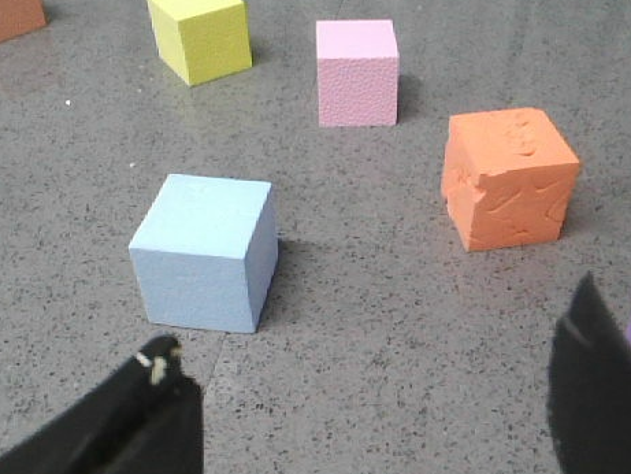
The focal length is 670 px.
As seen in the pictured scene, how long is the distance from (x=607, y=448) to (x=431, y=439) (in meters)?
0.24

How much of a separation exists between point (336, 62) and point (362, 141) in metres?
0.06

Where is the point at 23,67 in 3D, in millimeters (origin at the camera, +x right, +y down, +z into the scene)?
(-254, -148, 602)

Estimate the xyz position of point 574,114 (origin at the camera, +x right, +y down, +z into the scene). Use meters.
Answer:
(0.205, -0.097, 0.520)

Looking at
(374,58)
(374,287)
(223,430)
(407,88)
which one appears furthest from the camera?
(407,88)

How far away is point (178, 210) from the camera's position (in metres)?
0.36

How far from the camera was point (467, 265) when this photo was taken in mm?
404

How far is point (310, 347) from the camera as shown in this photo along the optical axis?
366 millimetres

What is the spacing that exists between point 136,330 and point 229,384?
0.07 metres

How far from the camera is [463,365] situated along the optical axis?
0.35 m

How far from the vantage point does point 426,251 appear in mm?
415

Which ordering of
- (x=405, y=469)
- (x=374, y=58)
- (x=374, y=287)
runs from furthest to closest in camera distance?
(x=374, y=58), (x=374, y=287), (x=405, y=469)

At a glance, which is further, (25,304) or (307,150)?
(307,150)

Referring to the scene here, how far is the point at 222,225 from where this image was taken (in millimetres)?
353

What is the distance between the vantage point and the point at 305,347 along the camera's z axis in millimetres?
366

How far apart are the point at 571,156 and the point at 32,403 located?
31.3 cm

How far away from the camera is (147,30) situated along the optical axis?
649mm

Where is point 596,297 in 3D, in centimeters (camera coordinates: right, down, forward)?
(4.7, 1.0, 11.2)

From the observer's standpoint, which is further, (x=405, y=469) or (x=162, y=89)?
(x=162, y=89)

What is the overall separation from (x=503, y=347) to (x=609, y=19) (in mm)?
432

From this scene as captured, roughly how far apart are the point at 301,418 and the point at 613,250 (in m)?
0.22

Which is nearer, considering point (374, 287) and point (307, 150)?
point (374, 287)

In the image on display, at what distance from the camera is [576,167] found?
375 millimetres
